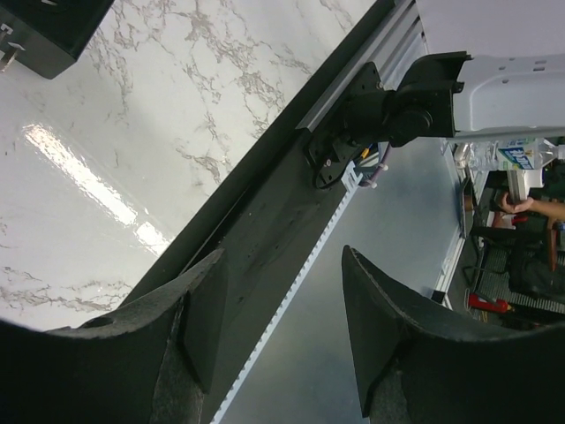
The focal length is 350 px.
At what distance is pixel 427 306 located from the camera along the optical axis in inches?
3.38

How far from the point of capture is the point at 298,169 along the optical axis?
401mm

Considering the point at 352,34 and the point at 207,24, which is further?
the point at 352,34

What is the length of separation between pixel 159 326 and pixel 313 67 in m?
0.398

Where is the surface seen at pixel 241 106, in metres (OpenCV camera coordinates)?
(-0.045, -0.104, 0.338)

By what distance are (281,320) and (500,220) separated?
4.113m

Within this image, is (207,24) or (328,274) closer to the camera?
(207,24)

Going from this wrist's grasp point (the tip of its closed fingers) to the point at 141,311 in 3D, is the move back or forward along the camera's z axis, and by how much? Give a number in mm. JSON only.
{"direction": "back", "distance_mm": 67}

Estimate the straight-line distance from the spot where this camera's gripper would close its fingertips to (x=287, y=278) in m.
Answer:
0.253

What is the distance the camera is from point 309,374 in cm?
44.2

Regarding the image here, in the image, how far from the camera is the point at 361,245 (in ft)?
1.685

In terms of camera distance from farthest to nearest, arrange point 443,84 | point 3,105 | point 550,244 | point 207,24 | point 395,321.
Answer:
point 550,244
point 443,84
point 207,24
point 3,105
point 395,321

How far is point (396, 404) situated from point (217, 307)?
7.0 cm

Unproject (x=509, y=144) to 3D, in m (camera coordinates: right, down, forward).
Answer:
(0.508, -0.157, 0.782)

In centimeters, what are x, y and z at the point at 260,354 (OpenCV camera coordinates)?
(-2.9, 15.4, 37.5)

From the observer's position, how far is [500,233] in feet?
11.503

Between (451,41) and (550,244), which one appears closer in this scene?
(451,41)

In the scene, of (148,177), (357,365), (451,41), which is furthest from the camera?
(451,41)

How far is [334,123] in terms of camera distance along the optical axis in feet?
1.414

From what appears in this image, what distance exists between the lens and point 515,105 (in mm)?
315

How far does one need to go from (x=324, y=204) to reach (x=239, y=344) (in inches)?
7.63

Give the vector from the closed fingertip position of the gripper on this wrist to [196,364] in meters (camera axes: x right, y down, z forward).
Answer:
(-0.024, 0.024, -0.053)

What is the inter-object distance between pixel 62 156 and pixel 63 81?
1.96 inches

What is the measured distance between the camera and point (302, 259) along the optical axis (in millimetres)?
414

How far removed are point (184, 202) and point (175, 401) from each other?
0.773 feet

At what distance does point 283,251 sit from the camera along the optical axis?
0.390 m

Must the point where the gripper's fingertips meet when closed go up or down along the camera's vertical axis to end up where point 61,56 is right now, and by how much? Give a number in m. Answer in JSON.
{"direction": "up", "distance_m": 0.103}
